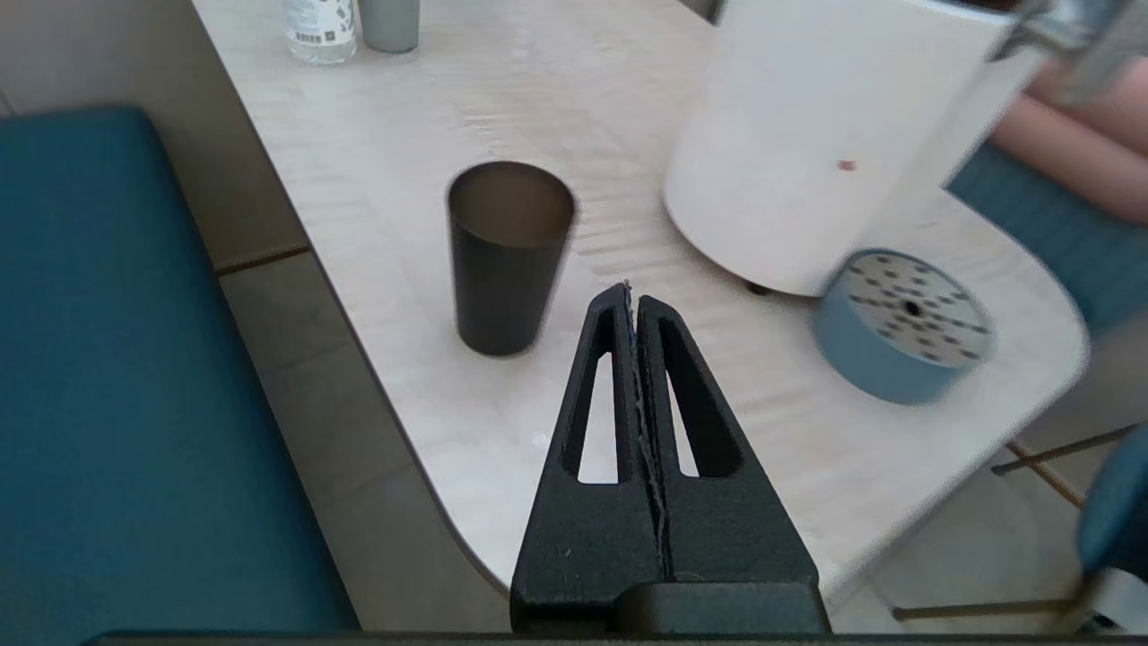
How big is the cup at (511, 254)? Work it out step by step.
True span ~ 13.3 cm
Endpoints: (511, 161), (511, 355)
Span in pixels = 355 - 161 = 194 px
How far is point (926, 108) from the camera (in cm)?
36.8
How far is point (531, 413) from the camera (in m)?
0.39
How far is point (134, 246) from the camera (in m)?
0.87
